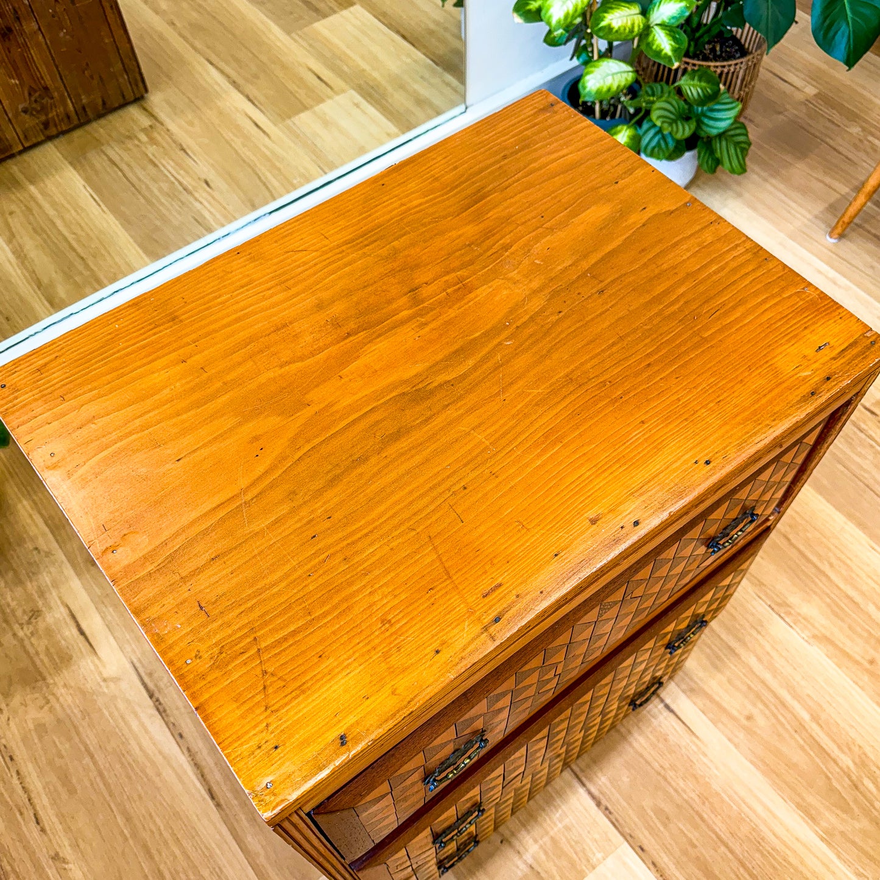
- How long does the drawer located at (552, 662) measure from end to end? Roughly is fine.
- around 0.7 metres
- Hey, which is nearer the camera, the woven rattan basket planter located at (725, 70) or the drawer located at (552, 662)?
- the drawer
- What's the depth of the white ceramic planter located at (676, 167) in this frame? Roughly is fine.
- around 2.2 metres
